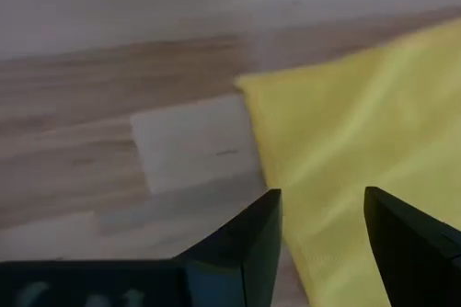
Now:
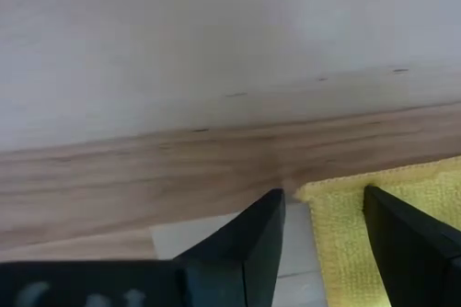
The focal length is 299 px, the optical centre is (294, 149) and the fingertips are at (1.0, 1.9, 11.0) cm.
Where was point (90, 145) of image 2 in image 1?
[86, 53]
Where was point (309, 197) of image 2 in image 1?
[242, 87]
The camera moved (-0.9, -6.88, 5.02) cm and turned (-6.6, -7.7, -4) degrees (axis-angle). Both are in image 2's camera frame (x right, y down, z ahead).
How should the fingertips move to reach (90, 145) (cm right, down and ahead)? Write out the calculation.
Match in image 1: (86, 53)
Lens distortion: small
Without the rotation = (86, 53) rotated by (6.6, 7.7, 4) degrees = (141, 10)
Parallax in y = 10 - 145 = -135 px
Pixels from centre = 10 - 149 = -139 px
Depth = (focal length * move down - pixels from centre * move ahead) / parallax = (299 * (-6.88) - (-139) * 5.02) / (-135) = (-2057.12 - (-697.78)) / (-135) = -1359.34 / (-135) = 10.1 cm
Right of the camera = (x - centre x) * depth / focal length = (90 - 294) * 10.1 / 299 = -6.9 cm
Down from the camera = (y - centre y) * depth / focal length = (145 - 149) * 10.1 / 299 = -0.1 cm
Offset = (right, down, depth) - fingertips = (-6.9, -0.1, 10.1) - (1.0, 1.9, 11.0) = (-7.9, -2.0, -0.9) cm
If I closed now, would that point be between the fingertips? no
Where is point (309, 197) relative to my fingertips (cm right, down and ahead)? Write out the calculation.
Match in image 1: (242, 87)
Lens distortion: small
Without the rotation = (242, 87) rotated by (6.6, 7.7, 4) degrees = (287, 49)
Parallax in y = 49 - 197 = -148 px
Pixels from centre = 49 - 149 = -100 px
Depth = (focal length * move down - pixels from centre * move ahead) / parallax = (299 * (-6.88) - (-100) * 5.02) / (-148) = (-2057.12 - (-502)) / (-148) = -1555.12 / (-148) = 10.5 cm
Right of the camera = (x - centre x) * depth / focal length = (309 - 294) * 10.5 / 299 = 0.5 cm
Down from the camera = (y - centre y) * depth / focal length = (197 - 149) * 10.5 / 299 = 1.7 cm
Offset = (right, down, depth) - fingertips = (0.5, 1.7, 10.5) - (1.0, 1.9, 11.0) = (-0.5, -0.2, -0.5) cm
If I closed now, would that point be between the fingertips? yes
